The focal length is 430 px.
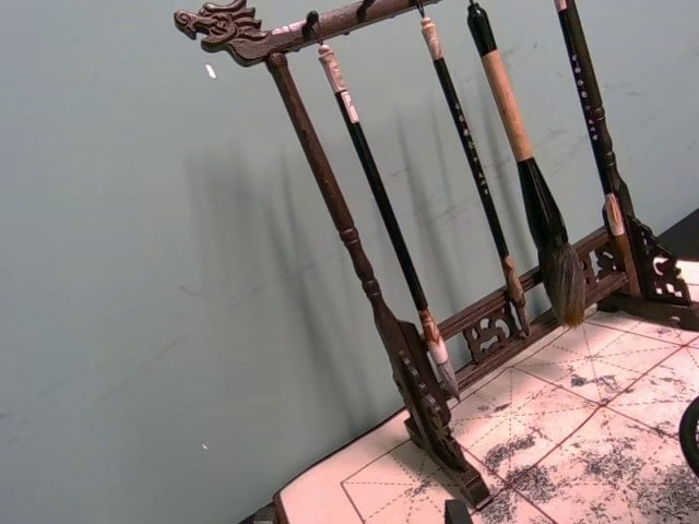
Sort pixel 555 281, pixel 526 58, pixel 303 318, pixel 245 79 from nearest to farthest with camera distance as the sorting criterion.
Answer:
pixel 555 281
pixel 245 79
pixel 303 318
pixel 526 58

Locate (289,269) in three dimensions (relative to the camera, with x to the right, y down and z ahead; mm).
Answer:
(-52, 12, 368)

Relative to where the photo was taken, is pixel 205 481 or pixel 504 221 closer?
pixel 205 481

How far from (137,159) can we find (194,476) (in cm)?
26.2

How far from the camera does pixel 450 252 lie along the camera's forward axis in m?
0.415

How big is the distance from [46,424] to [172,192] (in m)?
0.196

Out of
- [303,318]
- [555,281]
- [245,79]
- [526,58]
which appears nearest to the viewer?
[555,281]

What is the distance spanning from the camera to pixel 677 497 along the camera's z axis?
223 mm

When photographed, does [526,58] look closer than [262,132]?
No

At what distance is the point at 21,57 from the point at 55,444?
0.912ft

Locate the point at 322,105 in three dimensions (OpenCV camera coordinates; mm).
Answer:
(-24, -126, 360)

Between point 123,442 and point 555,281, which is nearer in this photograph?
point 555,281

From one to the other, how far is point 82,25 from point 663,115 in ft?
1.891

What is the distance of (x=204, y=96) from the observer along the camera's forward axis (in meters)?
0.329

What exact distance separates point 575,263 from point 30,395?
15.90 inches

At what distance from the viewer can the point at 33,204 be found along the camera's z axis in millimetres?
298

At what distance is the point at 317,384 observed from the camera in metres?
0.388

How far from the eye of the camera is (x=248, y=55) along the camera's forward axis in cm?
24.5

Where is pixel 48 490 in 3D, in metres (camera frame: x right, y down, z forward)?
(-0.230, 0.178, 0.324)

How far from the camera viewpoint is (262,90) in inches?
13.48

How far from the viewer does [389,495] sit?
0.282 meters

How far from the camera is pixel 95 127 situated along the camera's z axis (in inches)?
12.04

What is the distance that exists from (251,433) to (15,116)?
29.8 cm
